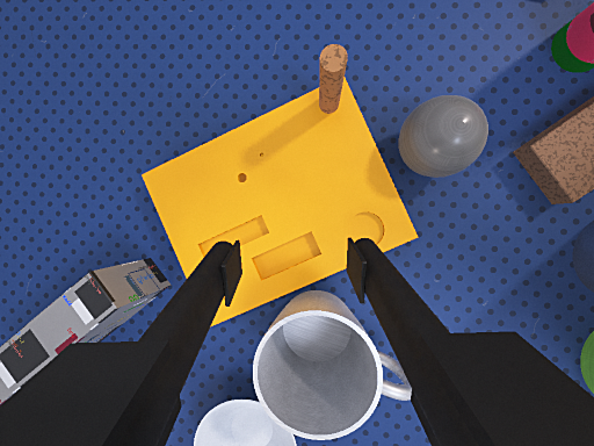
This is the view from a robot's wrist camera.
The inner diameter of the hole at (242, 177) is 9 mm.
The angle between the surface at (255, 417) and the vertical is 89 degrees.
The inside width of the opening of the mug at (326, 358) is 85 mm.
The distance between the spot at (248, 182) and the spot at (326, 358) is 192 mm.
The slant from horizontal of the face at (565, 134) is 0 degrees.
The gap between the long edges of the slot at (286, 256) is 24 mm.
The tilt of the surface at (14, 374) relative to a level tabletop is 0 degrees.
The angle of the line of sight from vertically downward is 4 degrees.
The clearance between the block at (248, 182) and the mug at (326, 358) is 7 mm.
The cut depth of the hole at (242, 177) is 6 mm.
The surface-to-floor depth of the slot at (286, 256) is 7 mm.
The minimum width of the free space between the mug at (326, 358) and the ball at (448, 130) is 133 mm.
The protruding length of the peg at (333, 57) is 68 mm.
